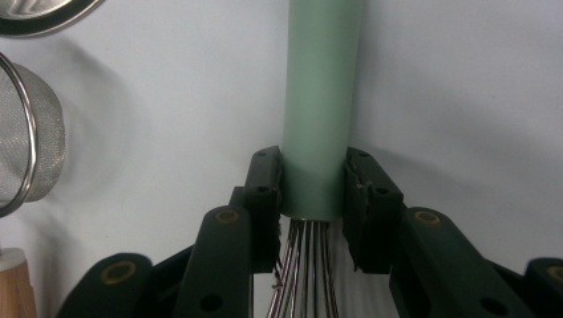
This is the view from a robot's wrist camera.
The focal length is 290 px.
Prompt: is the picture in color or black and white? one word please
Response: color

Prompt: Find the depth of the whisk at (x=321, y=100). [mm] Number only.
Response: 83

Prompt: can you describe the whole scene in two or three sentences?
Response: two dark gripper fingers reach in from the bottom, one on each side of a whisk's light green handle, with its metal wires between them. on the left, partly cut off, are a metal mesh strainer, a shiny metal rim and something with a wood-like finish and a pale top. everything is over a plain whitish surface with soft shadows.

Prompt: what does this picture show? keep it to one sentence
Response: a dark two-fingered gripper is around the pale green handle of a whisk with metal wires, over a plain whitish surface.

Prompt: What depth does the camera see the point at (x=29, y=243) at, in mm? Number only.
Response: 145

